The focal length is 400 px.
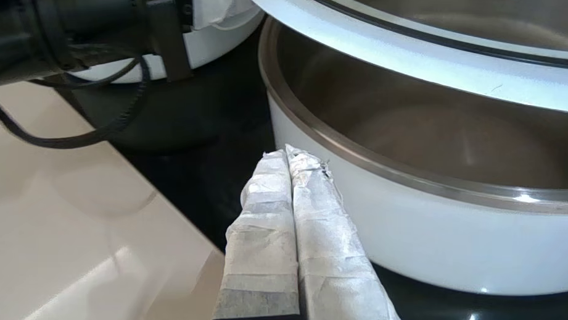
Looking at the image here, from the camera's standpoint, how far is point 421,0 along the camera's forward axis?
36.1 centimetres

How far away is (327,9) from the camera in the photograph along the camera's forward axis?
203 millimetres

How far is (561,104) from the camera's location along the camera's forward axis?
0.148 m

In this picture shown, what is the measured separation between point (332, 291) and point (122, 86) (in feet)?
1.523

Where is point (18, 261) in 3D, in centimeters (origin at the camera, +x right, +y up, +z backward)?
(-22.4, -8.5, -30.9)

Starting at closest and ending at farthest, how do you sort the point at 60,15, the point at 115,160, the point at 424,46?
the point at 424,46
the point at 60,15
the point at 115,160

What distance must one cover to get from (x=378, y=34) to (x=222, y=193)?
20.2cm

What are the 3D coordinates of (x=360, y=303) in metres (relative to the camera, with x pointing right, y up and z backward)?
(0.015, -0.027, -0.075)

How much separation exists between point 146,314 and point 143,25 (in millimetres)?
193

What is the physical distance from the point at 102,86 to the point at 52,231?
0.217 meters

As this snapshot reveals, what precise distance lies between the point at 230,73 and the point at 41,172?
23.3 centimetres

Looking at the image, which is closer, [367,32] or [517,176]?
[367,32]

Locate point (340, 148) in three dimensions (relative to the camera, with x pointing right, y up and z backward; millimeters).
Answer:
(31, 6, -226)

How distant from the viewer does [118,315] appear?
0.872 feet

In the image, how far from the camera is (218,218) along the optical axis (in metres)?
0.320

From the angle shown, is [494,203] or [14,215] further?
[14,215]

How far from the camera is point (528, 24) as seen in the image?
34.7 centimetres

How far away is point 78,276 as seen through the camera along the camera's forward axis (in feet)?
0.959

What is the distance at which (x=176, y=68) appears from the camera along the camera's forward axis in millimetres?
249

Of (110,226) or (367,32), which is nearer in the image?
(367,32)

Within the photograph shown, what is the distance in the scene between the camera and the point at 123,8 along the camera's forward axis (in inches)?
8.81

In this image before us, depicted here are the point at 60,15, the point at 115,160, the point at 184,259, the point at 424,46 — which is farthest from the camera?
the point at 115,160

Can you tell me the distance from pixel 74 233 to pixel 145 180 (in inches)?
3.04
